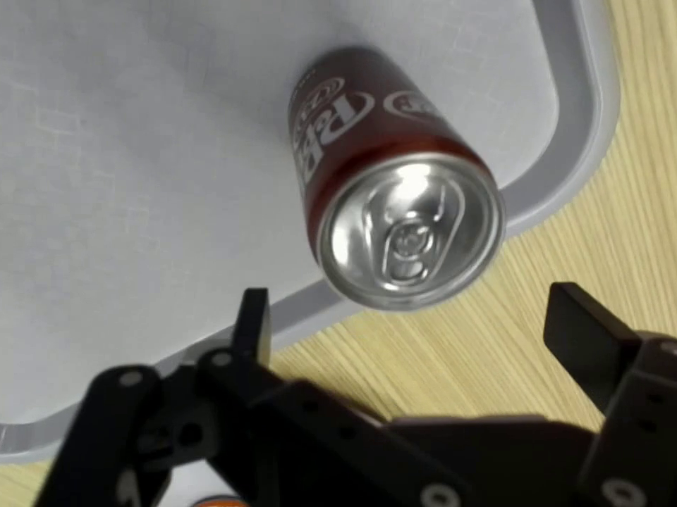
Operator: For this image, is the spot at (137, 337) less than 19 cm away from the camera? Answer yes or no.
Robot: no
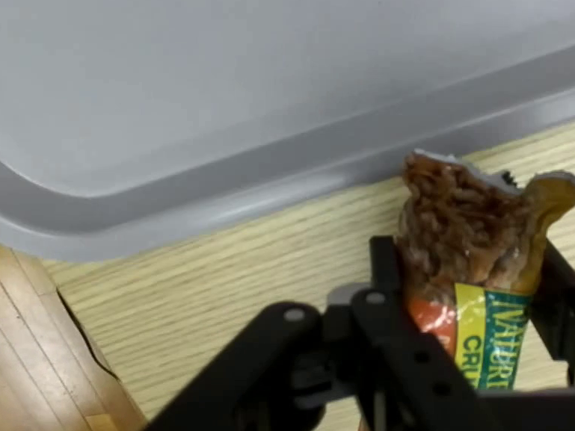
Operator: For this image, is the orange-wrapped bar located at (466, 225) less than 33 cm away from the camera? Answer yes or no.
Robot: yes
